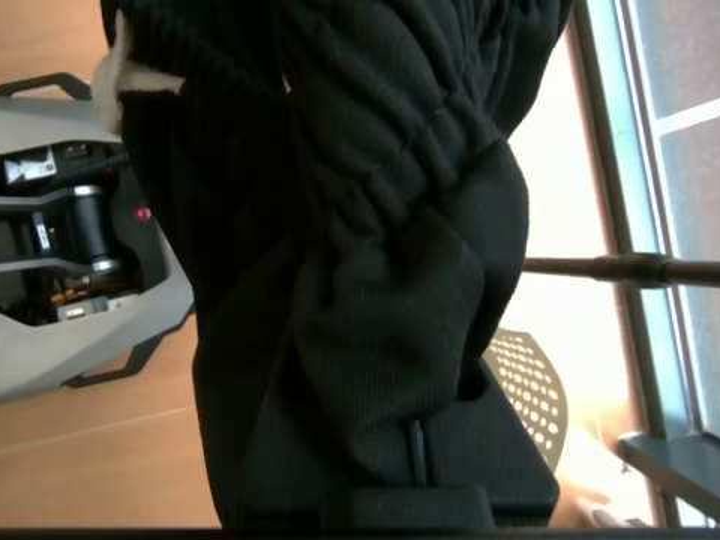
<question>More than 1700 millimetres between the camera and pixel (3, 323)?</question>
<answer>No.</answer>
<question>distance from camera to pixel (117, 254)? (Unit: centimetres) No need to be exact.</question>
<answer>About 93 centimetres.</answer>
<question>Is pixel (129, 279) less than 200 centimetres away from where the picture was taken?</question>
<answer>Yes.</answer>
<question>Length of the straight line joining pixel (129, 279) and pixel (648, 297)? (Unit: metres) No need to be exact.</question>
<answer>About 1.25 metres.</answer>
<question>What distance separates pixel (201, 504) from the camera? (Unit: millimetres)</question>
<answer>About 1155 millimetres.</answer>
